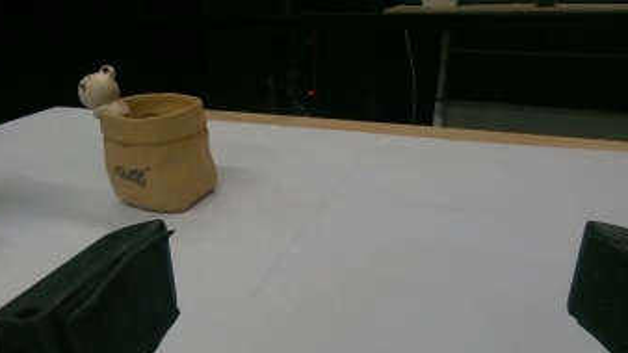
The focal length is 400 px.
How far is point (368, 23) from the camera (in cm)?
105.4
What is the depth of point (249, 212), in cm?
31.4
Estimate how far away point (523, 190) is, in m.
0.33
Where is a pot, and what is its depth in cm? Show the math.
Position in the image: (157, 155)
Edge pixels: (107, 163), (209, 143)
Size in pixels = √((209 − 107)² + (163 − 143)²) = 104 px
Actual size ≈ 7.8 cm
Depth = focal length × actual size / size in pixels = 400 × 7.8 / 104 = 30.0 cm
